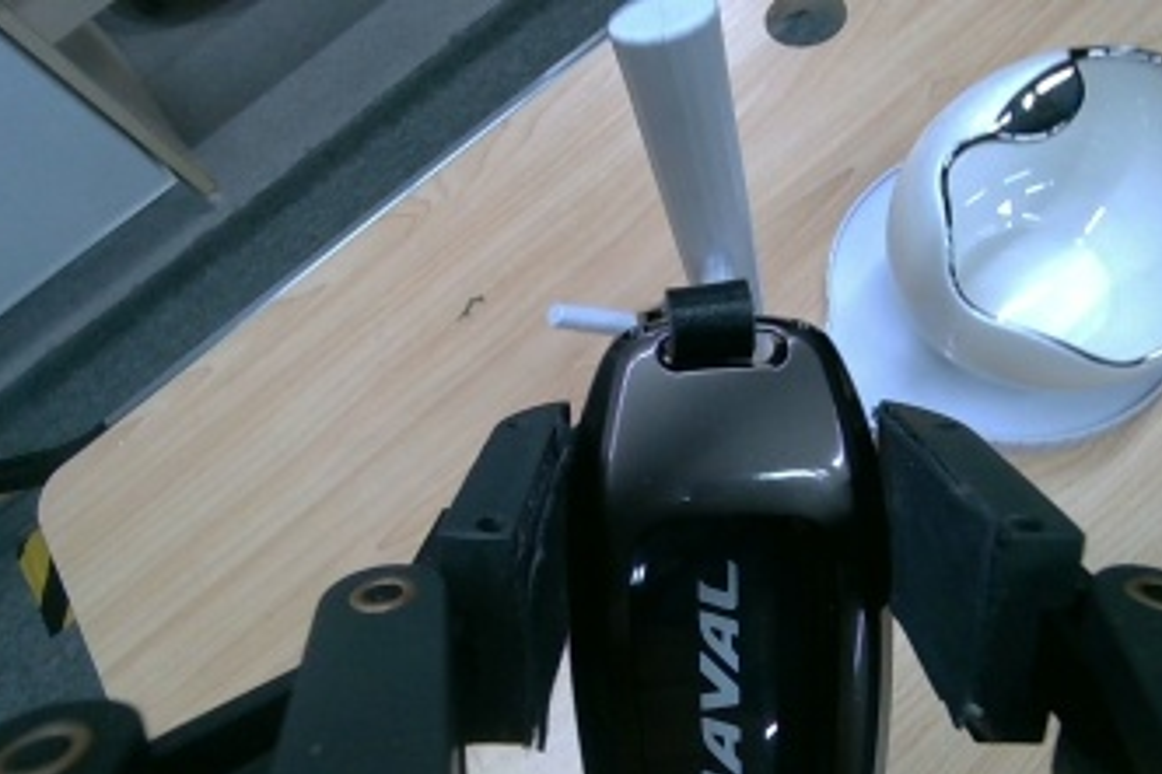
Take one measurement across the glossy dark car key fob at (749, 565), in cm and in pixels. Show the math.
True span ≈ 3.8 cm
Endpoints: (572, 571), (880, 561)
Span in the image = sqrt((880 - 572)^2 + (571 - 561)^2) = 308 px
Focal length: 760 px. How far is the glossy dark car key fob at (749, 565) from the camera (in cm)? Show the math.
Depth = focal length * true span / span in the image = 760 * 3.8 / 308 = 9.4 cm
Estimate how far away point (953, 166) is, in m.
0.286
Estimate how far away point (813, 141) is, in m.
0.430
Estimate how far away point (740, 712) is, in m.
0.092
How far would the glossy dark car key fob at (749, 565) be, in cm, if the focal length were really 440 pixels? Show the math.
Depth = focal length * true span / span in the image = 440 * 3.8 / 308 = 5.4 cm
